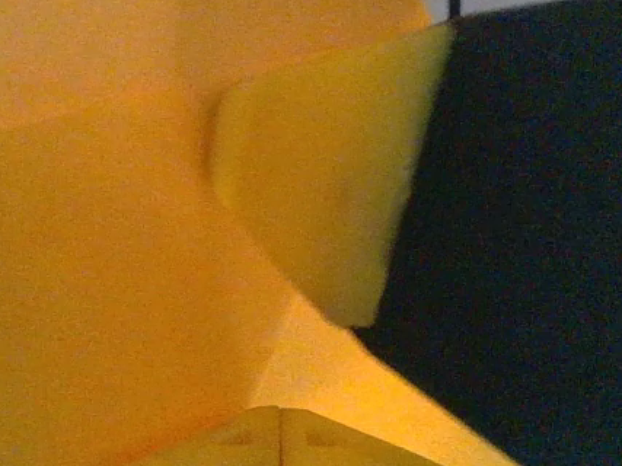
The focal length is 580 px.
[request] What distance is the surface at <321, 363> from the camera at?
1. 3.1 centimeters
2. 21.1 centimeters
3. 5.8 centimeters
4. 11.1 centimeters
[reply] 4
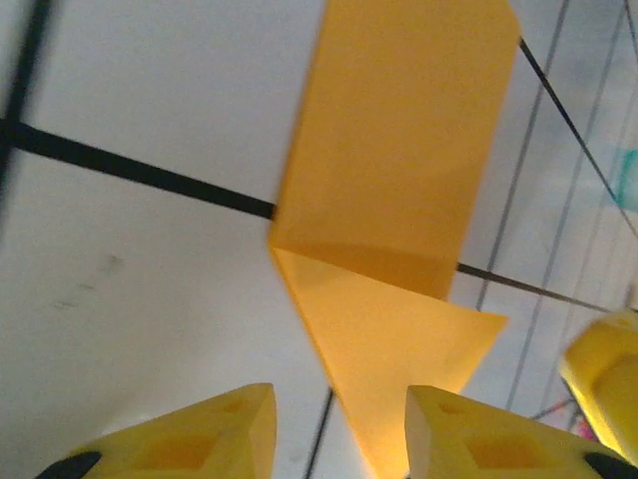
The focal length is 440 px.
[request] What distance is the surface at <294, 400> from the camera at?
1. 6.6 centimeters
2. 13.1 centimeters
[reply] 2
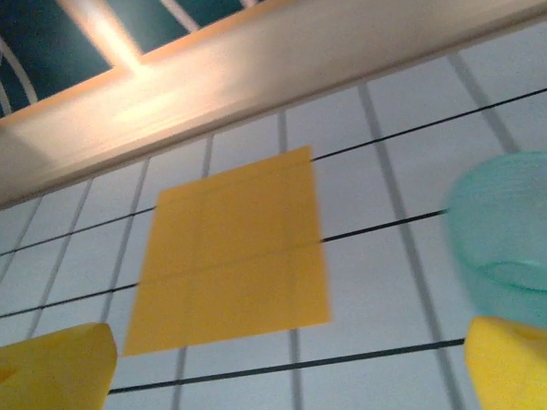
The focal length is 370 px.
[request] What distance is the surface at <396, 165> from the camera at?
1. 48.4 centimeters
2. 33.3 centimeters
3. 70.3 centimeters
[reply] 2
